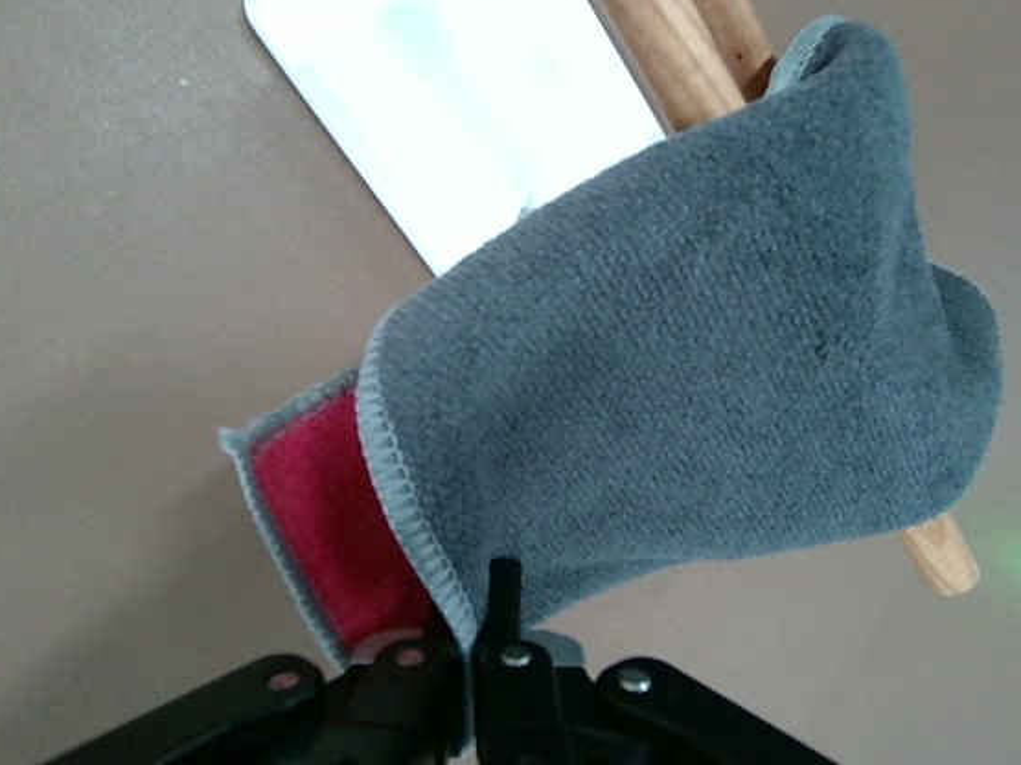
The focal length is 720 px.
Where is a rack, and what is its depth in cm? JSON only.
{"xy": [650, 2], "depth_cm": 17.0}
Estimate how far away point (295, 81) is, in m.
0.221
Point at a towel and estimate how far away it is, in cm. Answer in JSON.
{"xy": [705, 381], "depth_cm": 14.3}
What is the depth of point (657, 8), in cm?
17.0
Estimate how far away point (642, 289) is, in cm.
13.5
